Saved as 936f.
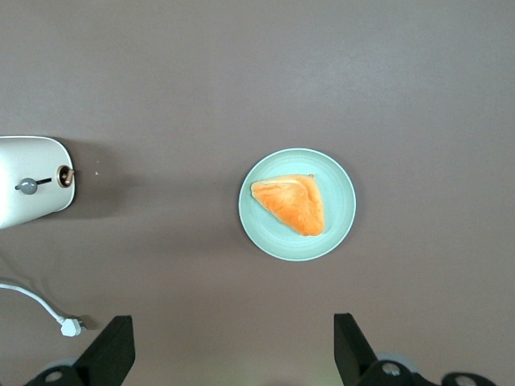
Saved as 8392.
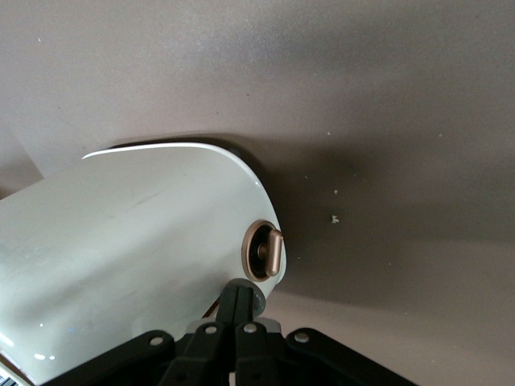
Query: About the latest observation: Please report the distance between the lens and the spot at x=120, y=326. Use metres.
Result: 0.127 m
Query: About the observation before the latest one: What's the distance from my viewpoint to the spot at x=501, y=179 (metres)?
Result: 0.571 m
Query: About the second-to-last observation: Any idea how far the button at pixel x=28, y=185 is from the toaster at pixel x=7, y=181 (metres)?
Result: 0.025 m
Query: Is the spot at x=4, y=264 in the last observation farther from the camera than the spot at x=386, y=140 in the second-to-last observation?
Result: No
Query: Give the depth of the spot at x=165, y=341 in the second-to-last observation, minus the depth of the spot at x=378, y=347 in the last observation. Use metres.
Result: 0.421 m
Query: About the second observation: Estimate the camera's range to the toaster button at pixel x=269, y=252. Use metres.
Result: 0.194 m
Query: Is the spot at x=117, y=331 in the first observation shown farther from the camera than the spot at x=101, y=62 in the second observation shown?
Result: No
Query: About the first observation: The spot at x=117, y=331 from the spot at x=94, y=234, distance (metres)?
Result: 0.581 m
